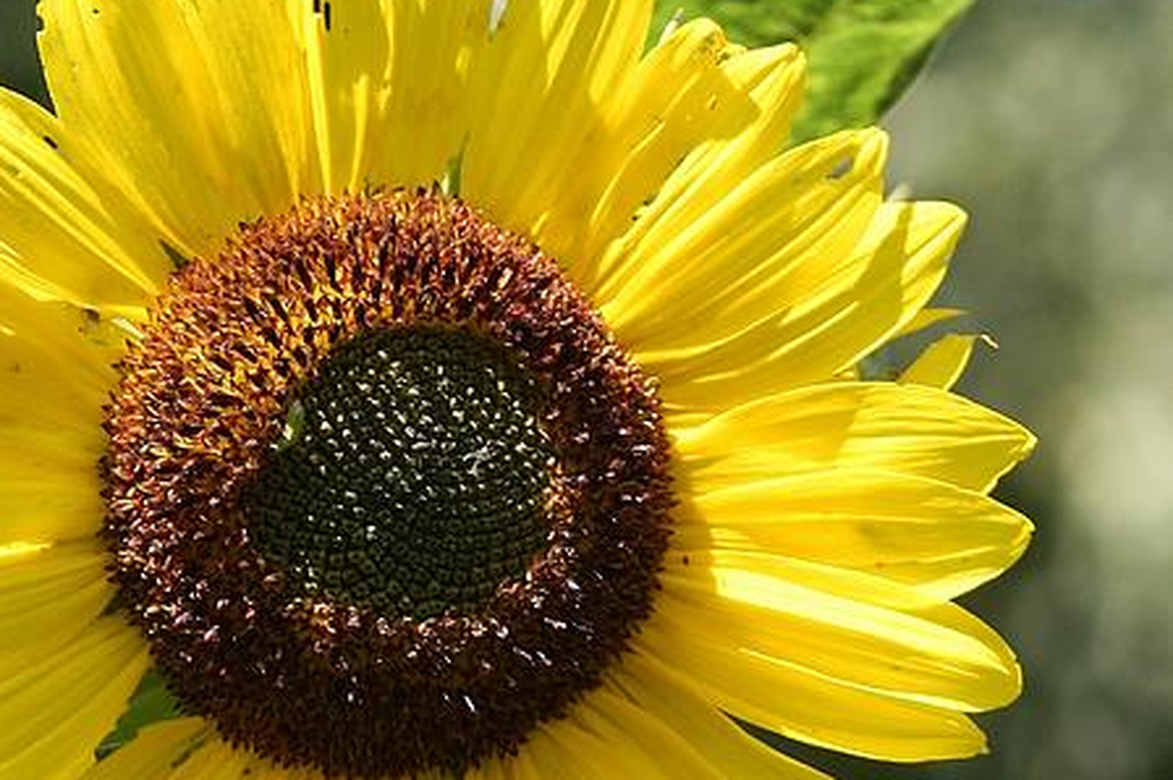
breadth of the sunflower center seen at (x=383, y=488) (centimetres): 7
